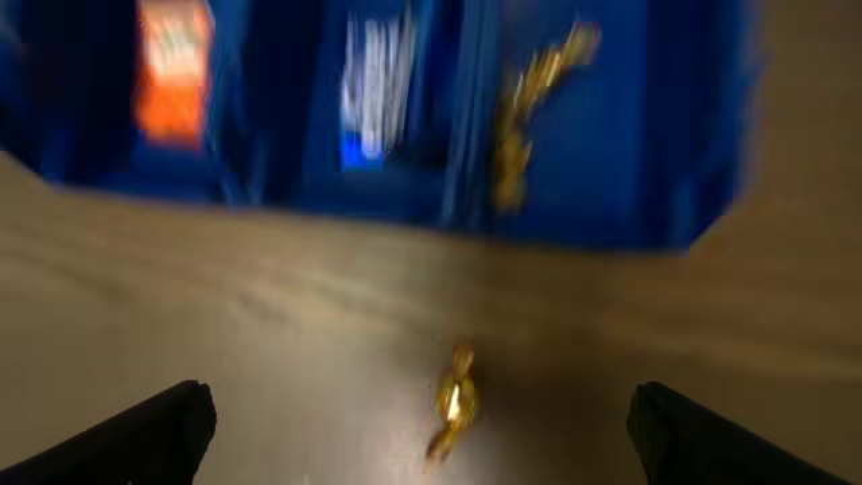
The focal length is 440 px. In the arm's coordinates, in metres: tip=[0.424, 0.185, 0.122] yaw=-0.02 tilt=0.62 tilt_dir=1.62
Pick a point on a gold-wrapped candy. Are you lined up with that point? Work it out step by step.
Gold-wrapped candy: pixel (455, 395)
Spot straight below the gripper: (443, 335)
Gap right in the picture ≈ 0.008 m
Gap up in the picture ≈ -0.029 m
Picture right, in the arm's axes = (cos(yaw), sin(yaw)) = (cos(-0.02), sin(-0.02)) = (1.000, -0.020)
Picture up, in the arm's axes = (-sin(yaw), cos(yaw)) = (0.020, 1.000)
Move = gap right · picture right + gap up · picture up = 0.008 · (1.000, -0.020) + (-0.029) · (0.020, 1.000) = (0.007, -0.029) m
Goal = tip + move = (0.424, 0.185) + (0.007, -0.029) = (0.431, 0.156) m
Length of the move = √(0.007² + (-0.029)²) = 0.030 m
Lined up (within 0.02 m)? 0.030 ≥ 0.02, so no
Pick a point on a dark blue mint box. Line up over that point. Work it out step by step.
Dark blue mint box: pixel (639, 128)
Spot straight below the gripper: (443, 335)
Gap right in the picture ≈ 0.103 m
Gap up in the picture ≈ 0.112 m
Picture right, in the arm's axes = (cos(yaw), sin(yaw)) = (cos(-0.02), sin(-0.02)) = (1.000, -0.020)
Picture up, in the arm's axes = (-sin(yaw), cos(yaw)) = (0.020, 1.000)
Move = gap right · picture right + gap up · picture up = 0.103 · (1.000, -0.020) + 0.112 · (0.020, 1.000) = (0.105, 0.110) m
Goal = tip + move = (0.424, 0.185) + (0.105, 0.110) = (0.529, 0.295) m
Length of the move = √(0.105² + 0.110²) = 0.152 m
Lined up already (within 0.02 m)? 0.152 ≥ 0.02, so no
